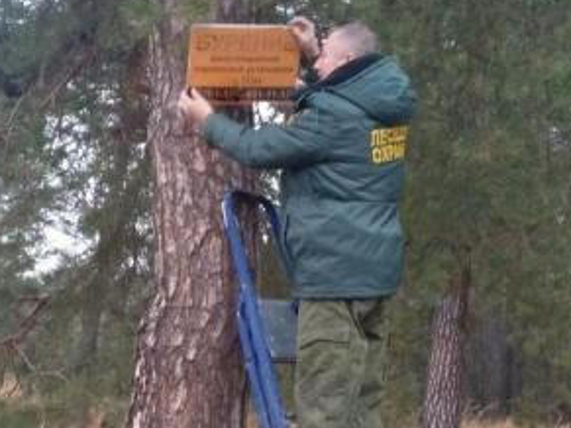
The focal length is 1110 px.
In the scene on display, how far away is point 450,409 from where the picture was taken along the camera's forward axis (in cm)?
1160

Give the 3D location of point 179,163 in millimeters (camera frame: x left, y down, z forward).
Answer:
(425, -200, 4423)

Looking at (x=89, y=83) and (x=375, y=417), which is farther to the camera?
(x=89, y=83)

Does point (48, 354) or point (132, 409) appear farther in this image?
point (48, 354)

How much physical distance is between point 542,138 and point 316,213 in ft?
8.92

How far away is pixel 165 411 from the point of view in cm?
419

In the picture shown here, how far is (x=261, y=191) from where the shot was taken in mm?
4684

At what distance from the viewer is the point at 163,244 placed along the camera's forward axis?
4.37 metres

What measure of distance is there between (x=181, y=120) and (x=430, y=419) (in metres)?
7.85

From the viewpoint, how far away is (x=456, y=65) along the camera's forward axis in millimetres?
5530

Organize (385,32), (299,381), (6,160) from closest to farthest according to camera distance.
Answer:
(299,381)
(385,32)
(6,160)

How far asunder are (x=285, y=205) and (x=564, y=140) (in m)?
2.99

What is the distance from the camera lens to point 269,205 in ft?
14.1

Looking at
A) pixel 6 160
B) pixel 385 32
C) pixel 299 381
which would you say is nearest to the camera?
pixel 299 381

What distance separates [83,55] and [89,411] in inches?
80.4

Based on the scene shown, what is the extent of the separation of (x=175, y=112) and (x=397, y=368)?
30.5 ft

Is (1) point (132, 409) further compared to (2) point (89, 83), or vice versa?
(2) point (89, 83)

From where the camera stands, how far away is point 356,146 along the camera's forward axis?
388cm

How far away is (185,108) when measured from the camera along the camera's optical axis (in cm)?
417

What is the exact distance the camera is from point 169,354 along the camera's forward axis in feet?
13.9

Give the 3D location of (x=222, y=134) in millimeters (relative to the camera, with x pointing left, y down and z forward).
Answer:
(223, -280, 3918)

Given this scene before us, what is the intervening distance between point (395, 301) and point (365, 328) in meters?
6.46

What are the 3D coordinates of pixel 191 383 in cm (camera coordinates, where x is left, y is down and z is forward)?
(36, 65, 418)
